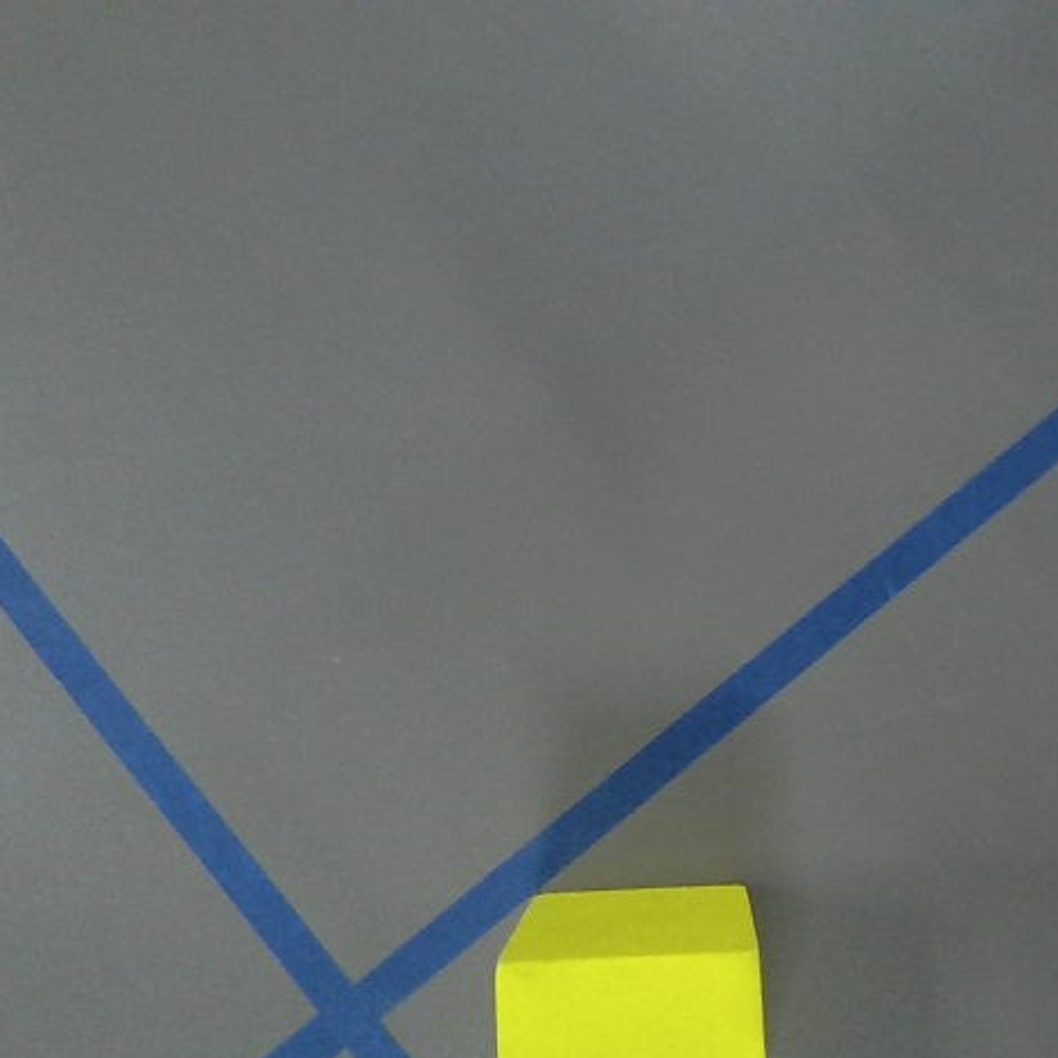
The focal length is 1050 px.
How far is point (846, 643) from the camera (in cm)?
24.8
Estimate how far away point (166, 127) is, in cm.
25.5
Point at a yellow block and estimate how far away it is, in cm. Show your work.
Position in the image: (634, 984)
Edges: (493, 992), (762, 983)
Apparent span = √((762 - 493)² + (992 - 983)²) = 269 px
Actual span ≈ 5.1 cm
Depth = focal length · actual span / apparent span = 1050 · 5.1 / 269 = 19.9 cm
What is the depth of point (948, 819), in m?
0.245
